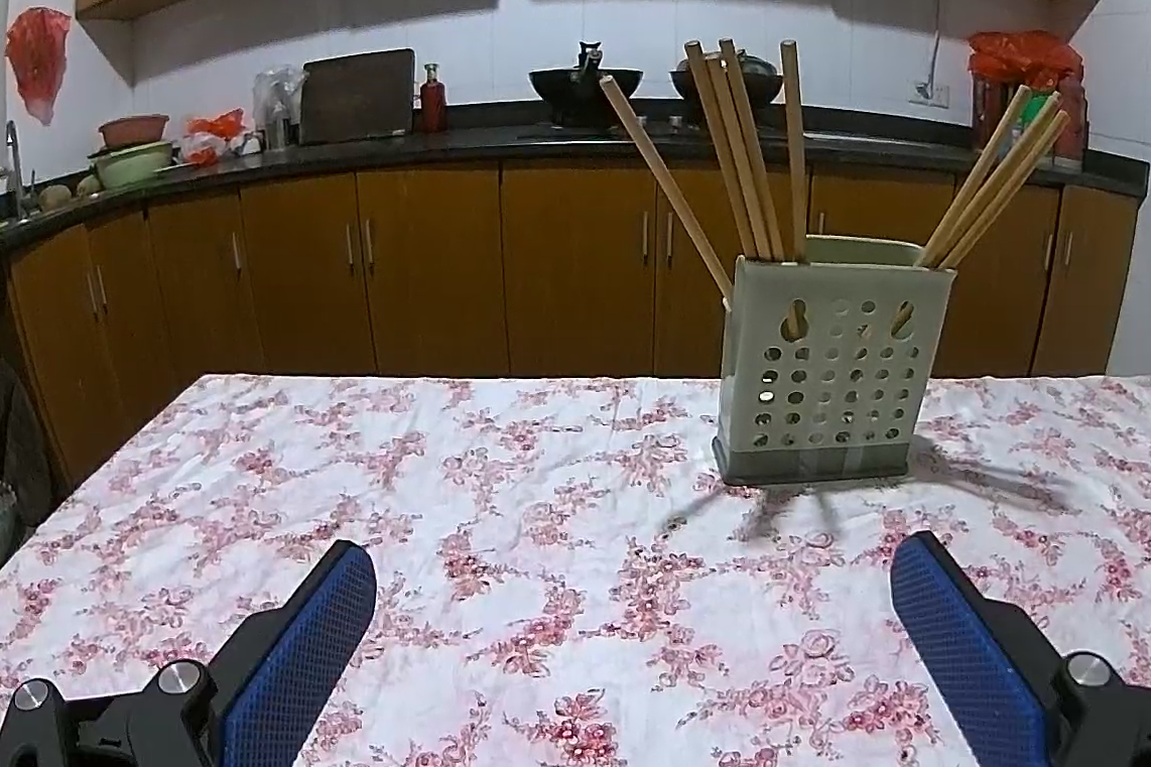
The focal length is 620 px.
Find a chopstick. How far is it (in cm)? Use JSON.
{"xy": [694, 51], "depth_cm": 24.5}
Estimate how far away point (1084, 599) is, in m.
0.263
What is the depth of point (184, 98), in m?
1.794
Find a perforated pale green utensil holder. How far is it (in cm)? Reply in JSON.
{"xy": [835, 339], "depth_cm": 34.7}
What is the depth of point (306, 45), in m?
1.776
